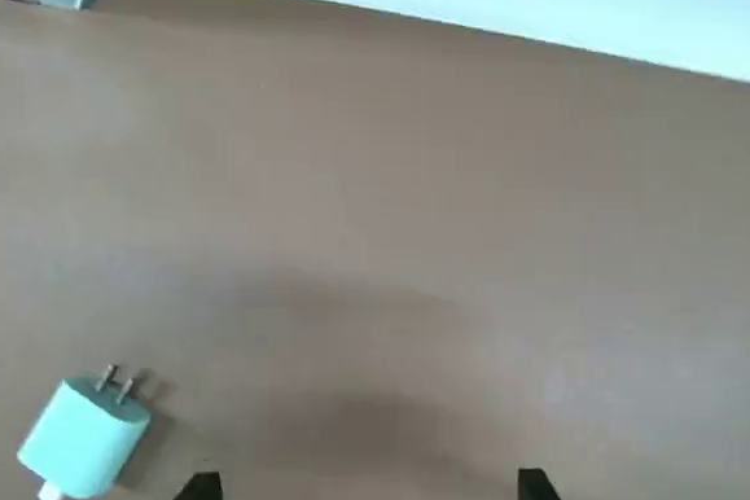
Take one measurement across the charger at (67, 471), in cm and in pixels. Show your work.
True size ≈ 4.3 cm
Opposite edges: (23, 444), (102, 493)
Size in the image = √((102 − 23)² + (493 − 444)²) = 93 px
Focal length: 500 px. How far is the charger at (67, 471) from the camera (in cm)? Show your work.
Distance from the camera = focal length × true size / size in the image = 500 × 4.3 / 93 = 23.1 cm
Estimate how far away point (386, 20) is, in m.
0.27
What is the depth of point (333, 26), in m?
0.27
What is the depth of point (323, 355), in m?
0.26
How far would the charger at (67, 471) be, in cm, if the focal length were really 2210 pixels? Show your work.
Distance from the camera = focal length × true size / size in the image = 2210 × 4.3 / 93 = 102.2 cm
